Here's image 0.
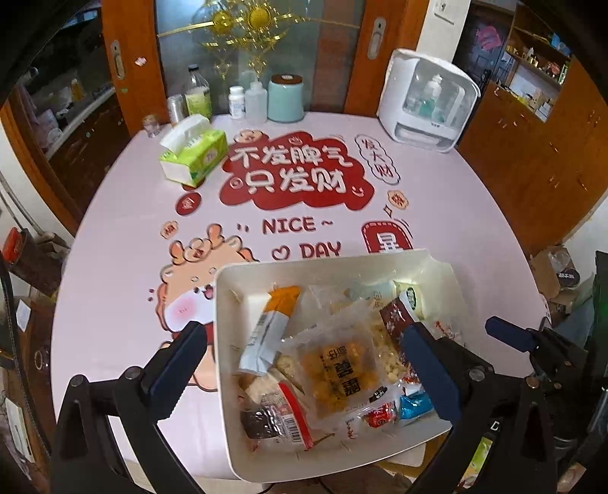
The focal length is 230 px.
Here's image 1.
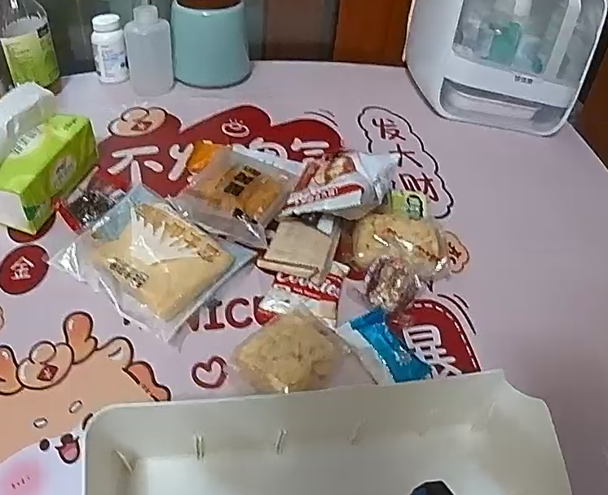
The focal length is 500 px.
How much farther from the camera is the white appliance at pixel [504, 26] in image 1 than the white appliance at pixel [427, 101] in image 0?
5.3 in
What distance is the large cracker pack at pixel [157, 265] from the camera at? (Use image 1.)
roughly 16.8 in
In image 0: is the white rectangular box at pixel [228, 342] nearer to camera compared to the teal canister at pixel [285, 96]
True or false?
true
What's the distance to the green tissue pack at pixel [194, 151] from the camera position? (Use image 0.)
roughly 15.8 in
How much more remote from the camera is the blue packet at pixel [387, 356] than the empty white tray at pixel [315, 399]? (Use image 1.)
roughly 3.6 in
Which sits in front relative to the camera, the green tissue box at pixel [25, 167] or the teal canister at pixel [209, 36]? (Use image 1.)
the green tissue box
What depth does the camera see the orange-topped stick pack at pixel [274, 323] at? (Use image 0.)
roughly 10.5 in
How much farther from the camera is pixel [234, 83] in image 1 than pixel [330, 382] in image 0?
19.6 in
